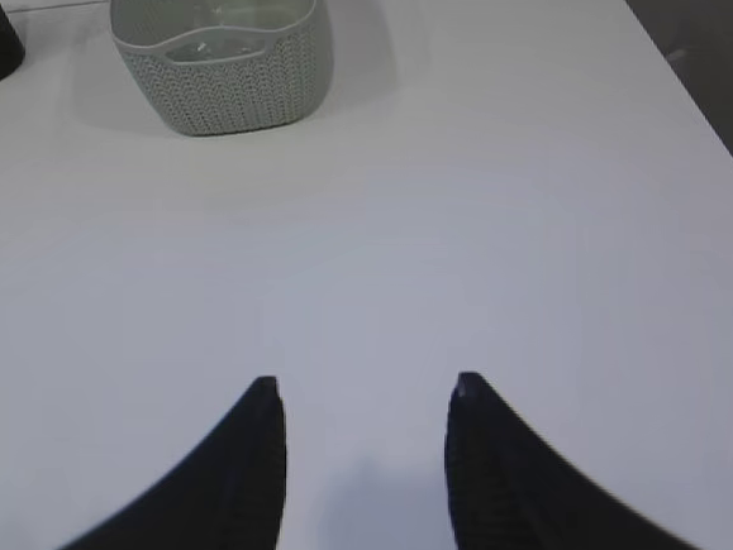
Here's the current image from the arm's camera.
The z-distance from the camera to point <90, 230> is forty-four centimetres.
Looking at point <443, 273> and point <242, 181>, the one further back is point <242, 181>.
The distance between the lens and point <451, 57> is fifty-four centimetres.
The distance separating point <90, 230> and point <443, 273> is roughly twenty-five centimetres.
From the viewpoint of this photo, point <677, 529> is thirty-one centimetres away.
Looking at point <453, 90> and point <664, 281>, the camera sits closer to point <664, 281>.
